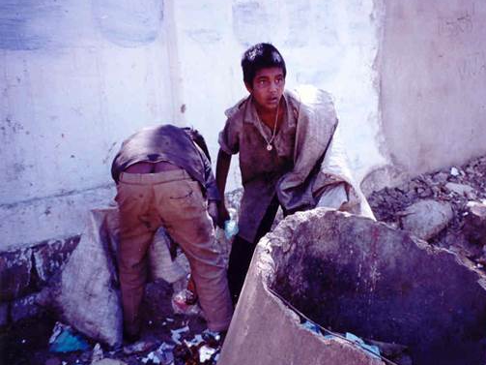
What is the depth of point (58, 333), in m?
3.287
